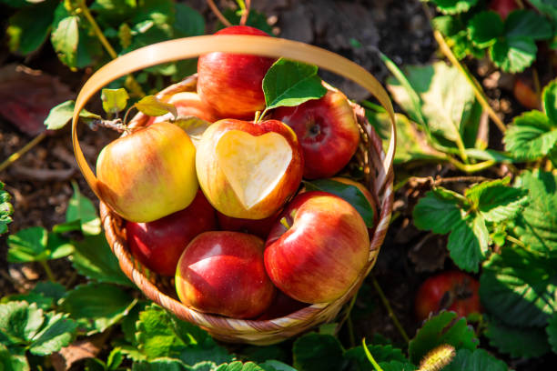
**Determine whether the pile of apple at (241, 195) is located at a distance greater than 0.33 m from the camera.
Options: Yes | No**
Yes

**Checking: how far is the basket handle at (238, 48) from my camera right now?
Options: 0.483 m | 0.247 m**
0.483 m

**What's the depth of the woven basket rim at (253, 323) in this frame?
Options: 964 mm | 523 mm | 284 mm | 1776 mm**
523 mm

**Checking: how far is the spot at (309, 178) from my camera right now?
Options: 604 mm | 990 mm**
604 mm

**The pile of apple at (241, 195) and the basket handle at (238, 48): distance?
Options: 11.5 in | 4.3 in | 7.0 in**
4.3 in

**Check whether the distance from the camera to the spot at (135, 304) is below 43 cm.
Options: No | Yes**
No

